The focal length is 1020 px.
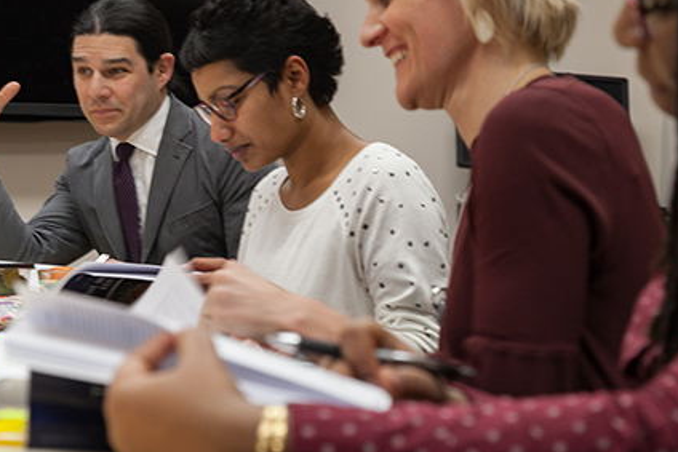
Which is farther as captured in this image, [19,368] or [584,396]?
[19,368]

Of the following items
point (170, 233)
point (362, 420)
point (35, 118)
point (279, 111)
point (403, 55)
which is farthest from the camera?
point (35, 118)

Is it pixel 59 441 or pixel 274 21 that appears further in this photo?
pixel 274 21

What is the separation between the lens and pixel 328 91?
189 centimetres

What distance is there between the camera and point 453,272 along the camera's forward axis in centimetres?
111

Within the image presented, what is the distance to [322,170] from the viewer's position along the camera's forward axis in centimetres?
181

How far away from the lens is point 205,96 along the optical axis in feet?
6.18

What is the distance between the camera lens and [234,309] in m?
1.06

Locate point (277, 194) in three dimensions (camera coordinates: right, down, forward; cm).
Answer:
(-12, -6, 191)

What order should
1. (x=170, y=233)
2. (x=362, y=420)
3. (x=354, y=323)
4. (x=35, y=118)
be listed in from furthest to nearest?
(x=35, y=118) > (x=170, y=233) > (x=354, y=323) > (x=362, y=420)

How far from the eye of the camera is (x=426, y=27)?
122 cm

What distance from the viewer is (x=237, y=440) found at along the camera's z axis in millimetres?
623

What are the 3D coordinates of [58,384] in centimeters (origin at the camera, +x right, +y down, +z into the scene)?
(-20, 11, 70)

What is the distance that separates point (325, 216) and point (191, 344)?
1.06 m

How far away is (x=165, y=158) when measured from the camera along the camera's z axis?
248 centimetres

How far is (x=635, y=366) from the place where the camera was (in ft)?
3.11

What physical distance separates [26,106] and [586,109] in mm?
3034

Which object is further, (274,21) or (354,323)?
(274,21)

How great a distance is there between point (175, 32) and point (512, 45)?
9.38 ft

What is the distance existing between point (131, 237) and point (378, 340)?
1752mm

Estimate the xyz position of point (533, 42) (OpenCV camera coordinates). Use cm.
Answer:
(23, -21, 120)

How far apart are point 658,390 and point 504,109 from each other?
415 mm

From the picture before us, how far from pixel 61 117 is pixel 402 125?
1.39 m
